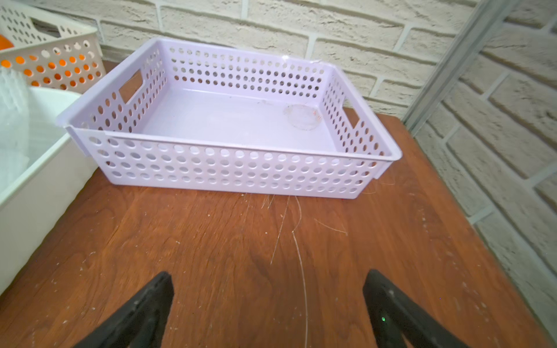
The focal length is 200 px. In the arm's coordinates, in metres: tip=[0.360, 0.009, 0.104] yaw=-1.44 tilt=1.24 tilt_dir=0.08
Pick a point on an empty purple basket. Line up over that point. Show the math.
Empty purple basket: pixel (235, 175)
Where the gripper would land: (255, 320)
Offset right in the image ≈ -0.029 m
Offset up in the image ≈ 0.107 m
Image right, in the arm's axes = (cos(yaw), sin(yaw)) = (cos(-1.44), sin(-1.44)) = (0.130, -0.991)
Image up, in the arm's axes = (-sin(yaw), cos(yaw)) = (0.991, 0.130)
Move = offset right × image right + offset up × image up = -0.029 × (0.130, -0.991) + 0.107 × (0.991, 0.130) = (0.102, 0.043) m
New position = tip + move = (0.360, 0.009) + (0.102, 0.043) = (0.462, 0.052) m
Distance to move = √(0.102² + 0.043²) = 0.111 m
Lined up before moving (within 0.02 m)? 0.111 ≥ 0.02, so no
